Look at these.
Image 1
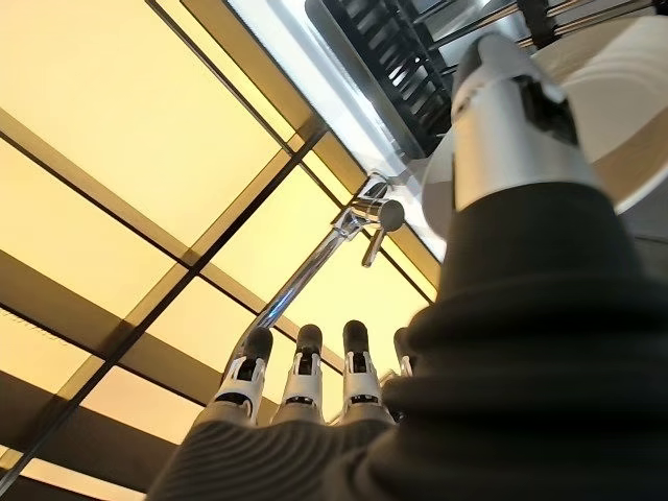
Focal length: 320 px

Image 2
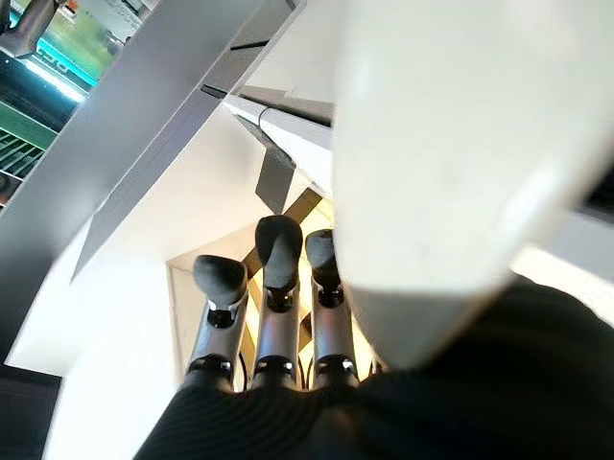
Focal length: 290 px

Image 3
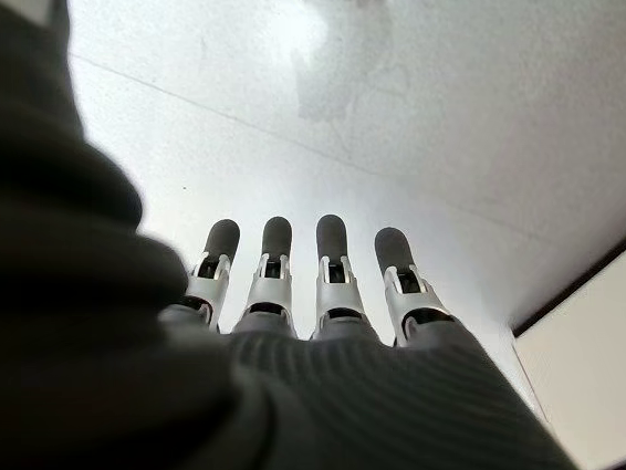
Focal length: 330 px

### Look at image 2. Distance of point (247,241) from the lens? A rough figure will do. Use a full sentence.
From the lens, point (247,241) is about 1.35 meters away.

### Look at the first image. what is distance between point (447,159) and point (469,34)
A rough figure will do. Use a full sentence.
A string stretched from point (447,159) to point (469,34) would measure 0.14 meters.

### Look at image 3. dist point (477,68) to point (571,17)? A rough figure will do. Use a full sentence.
Point (477,68) and point (571,17) are 0.06 meters apart.

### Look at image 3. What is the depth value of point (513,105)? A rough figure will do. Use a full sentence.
Point (513,105) lies at roughly 0.26 meters from the camera.

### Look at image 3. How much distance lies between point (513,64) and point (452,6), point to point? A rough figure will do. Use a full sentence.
Going straight from point (513,64) to point (452,6) covers 0.06 meters.

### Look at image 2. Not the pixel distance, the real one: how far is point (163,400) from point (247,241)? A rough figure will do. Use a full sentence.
The direct distance between point (163,400) and point (247,241) works out to 0.71 meters.

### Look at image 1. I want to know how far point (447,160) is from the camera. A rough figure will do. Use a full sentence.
The z-distance from the camera to point (447,160) is 0.32 meters.

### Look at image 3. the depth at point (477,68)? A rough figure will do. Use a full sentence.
The camera depth at point (477,68) is 0.25 meters.

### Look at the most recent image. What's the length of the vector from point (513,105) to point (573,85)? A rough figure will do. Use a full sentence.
Point (513,105) and point (573,85) are 0.04 meters apart.

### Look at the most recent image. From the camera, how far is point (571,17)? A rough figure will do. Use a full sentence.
Relative to the camera, point (571,17) sits at a depth of 0.22 meters.

